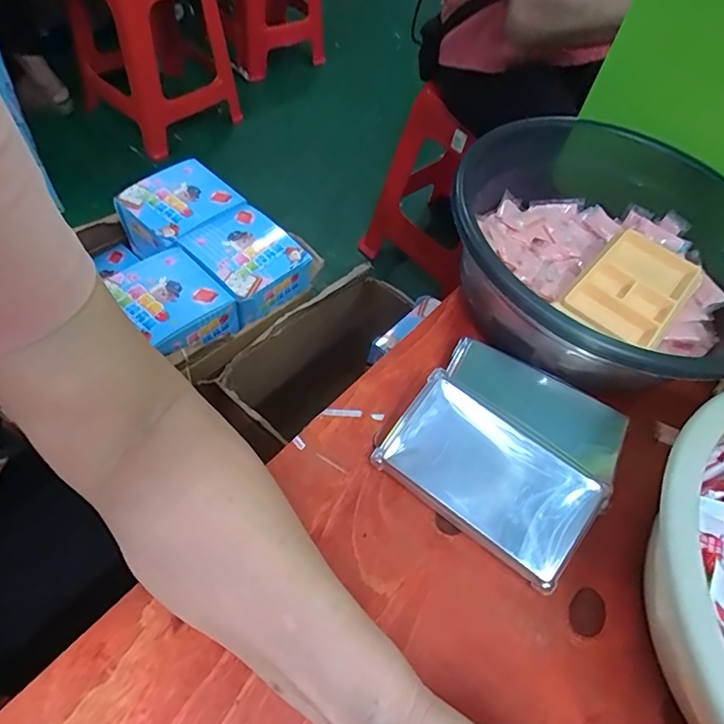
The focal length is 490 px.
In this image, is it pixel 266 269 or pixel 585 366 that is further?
pixel 266 269

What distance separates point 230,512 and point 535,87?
0.867 metres

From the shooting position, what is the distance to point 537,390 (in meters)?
0.376

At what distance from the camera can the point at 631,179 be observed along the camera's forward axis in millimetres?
471

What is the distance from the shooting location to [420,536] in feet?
1.073

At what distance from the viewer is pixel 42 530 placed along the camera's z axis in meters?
0.538

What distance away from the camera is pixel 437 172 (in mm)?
1457

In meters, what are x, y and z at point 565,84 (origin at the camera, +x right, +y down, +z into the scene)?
(0.320, -0.436, 0.775)

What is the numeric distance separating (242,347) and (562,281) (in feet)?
1.640

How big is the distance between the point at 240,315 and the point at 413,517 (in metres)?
0.533

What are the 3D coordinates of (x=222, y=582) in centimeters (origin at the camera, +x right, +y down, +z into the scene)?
(-6.9, 10.9, 24.3)

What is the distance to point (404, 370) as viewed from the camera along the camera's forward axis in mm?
396

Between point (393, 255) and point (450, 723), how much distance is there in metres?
1.315

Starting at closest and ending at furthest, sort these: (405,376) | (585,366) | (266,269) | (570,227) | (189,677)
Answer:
(189,677)
(585,366)
(405,376)
(570,227)
(266,269)

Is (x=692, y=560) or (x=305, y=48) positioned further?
(x=305, y=48)

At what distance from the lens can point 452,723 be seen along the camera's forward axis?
0.210m

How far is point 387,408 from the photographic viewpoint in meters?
0.375

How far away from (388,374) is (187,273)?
492 millimetres

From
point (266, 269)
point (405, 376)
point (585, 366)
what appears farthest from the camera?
point (266, 269)

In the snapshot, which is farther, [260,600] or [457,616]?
[457,616]

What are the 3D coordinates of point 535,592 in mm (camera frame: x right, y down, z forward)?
(110, 147, 314)

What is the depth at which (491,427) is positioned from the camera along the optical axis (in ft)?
1.109

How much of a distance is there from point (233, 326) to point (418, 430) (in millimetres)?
509
